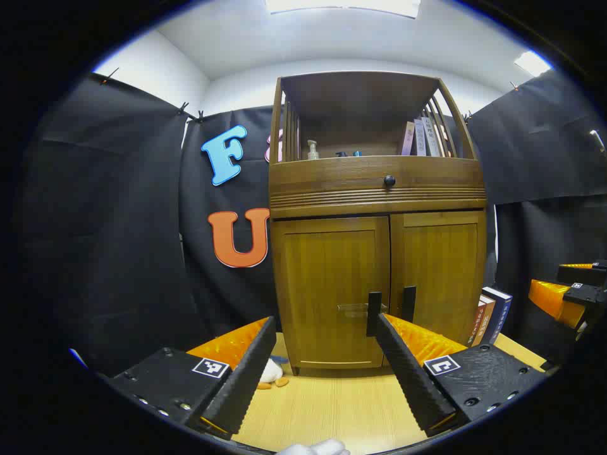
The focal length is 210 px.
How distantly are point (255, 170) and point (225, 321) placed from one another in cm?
86.4

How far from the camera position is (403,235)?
0.40 m

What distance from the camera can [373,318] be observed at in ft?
1.29

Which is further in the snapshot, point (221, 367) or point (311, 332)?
point (311, 332)

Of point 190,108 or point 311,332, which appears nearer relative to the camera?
point 311,332

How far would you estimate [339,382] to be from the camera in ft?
1.46

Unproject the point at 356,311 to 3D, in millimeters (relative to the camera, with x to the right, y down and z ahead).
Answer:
(120, 227, 427)

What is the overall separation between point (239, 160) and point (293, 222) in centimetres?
65.2

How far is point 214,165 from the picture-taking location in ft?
2.99

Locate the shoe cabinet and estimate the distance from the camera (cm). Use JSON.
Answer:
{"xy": [377, 215], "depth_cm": 41.3}

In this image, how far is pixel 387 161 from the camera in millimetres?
408

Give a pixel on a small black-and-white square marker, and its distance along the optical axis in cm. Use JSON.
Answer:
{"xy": [209, 367], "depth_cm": 6.4}

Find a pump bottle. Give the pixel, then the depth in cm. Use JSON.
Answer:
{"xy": [312, 150], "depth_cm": 74.2}

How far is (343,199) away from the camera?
1.392ft

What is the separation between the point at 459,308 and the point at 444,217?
0.29 m

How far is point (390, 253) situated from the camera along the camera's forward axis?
411 millimetres

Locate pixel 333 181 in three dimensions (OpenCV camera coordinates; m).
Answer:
(0.065, -0.115, 0.432)

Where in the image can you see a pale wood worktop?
(337, 404)

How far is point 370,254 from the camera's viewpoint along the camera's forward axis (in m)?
0.42

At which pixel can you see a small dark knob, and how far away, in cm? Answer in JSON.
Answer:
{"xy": [389, 181], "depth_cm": 39.0}

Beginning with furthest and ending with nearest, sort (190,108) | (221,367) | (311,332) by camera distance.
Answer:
(190,108) → (311,332) → (221,367)

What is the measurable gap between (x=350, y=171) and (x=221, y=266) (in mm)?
750
